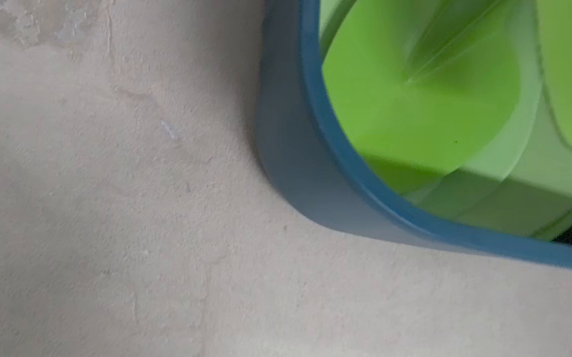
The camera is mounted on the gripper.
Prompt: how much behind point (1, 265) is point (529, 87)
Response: 70 millimetres

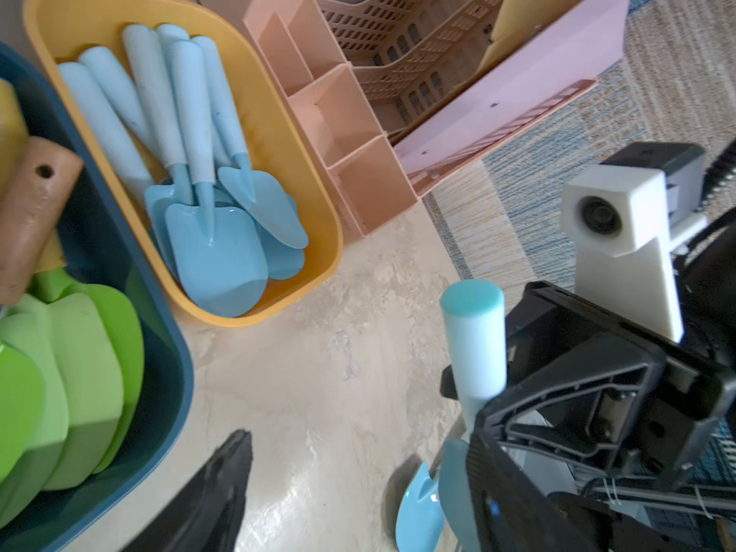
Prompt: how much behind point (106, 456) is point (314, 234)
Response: 139 millimetres

